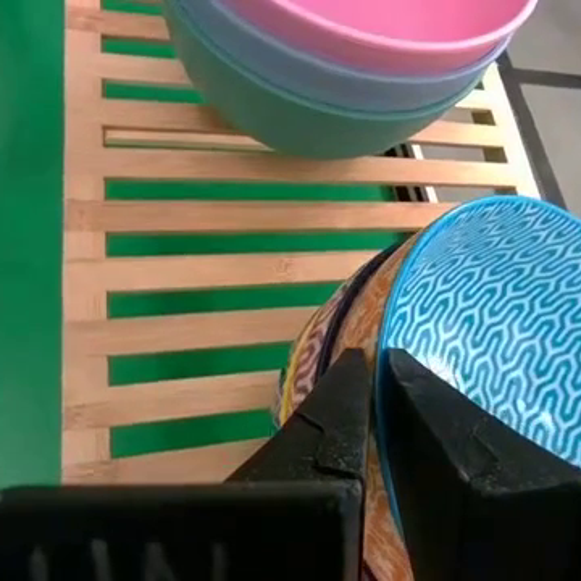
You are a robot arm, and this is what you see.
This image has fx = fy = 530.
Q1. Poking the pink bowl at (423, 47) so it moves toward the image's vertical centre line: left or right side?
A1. Right.

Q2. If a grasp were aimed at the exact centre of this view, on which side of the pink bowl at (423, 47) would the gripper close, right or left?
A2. Left.

